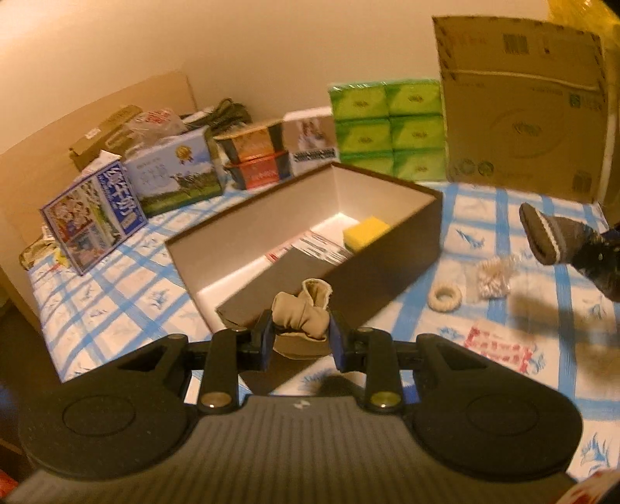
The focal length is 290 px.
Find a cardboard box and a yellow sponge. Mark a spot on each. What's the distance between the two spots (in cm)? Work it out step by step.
Cardboard box: at (526, 100), depth ≈ 39.7 cm
Yellow sponge: at (360, 235), depth ≈ 45.6 cm
Gap across the image ≈ 45.8 cm
Depth gap = 45.6 - 39.7 = 5.9 cm
Straight-line distance = √(gap across the image² + depth gap²) = √(45.8² + 5.9²) = 46.2 cm
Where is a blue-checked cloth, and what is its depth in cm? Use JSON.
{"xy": [132, 300], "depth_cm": 49.4}
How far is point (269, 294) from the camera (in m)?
0.42
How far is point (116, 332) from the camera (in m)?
0.42
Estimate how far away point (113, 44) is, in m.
1.09
